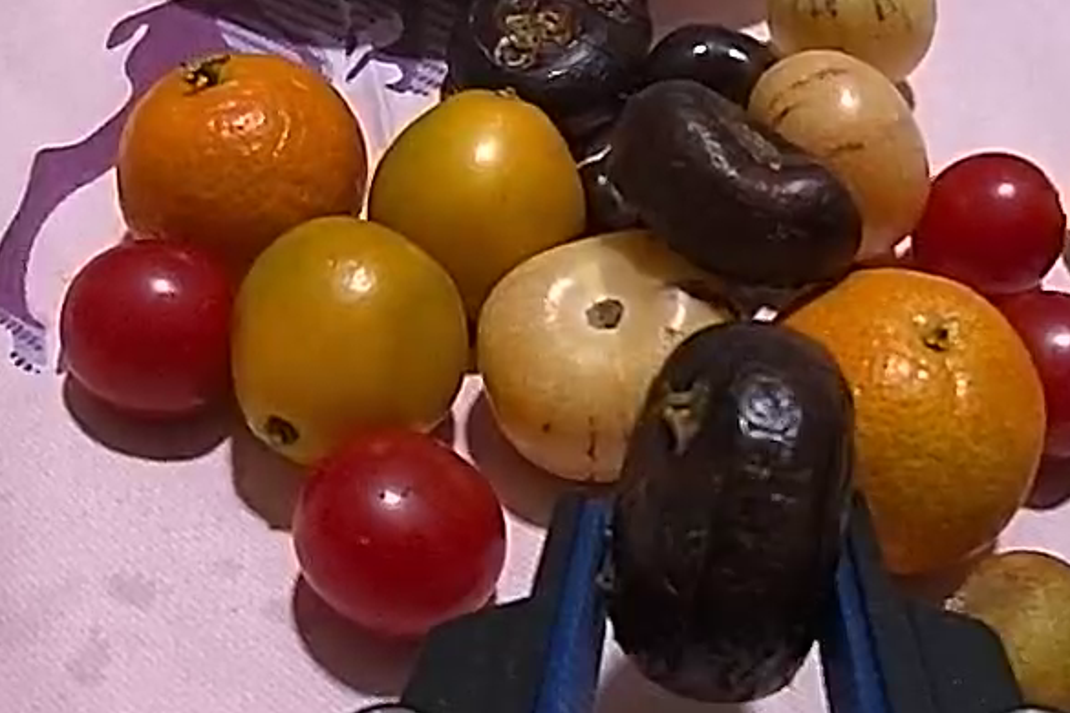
> If a robot mixed up left and right and fetched what it thought was the right one of the dark brown wrinkled fruit at (738, 478) and the small red tomato at (403, 534) in this image, which would it bring, the dark brown wrinkled fruit at (738, 478) or the small red tomato at (403, 534)?
the small red tomato
> If I poke the right side of the small red tomato at (403, 534), as seen in the image, does it move closer to the dark brown wrinkled fruit at (738, 478)?
no
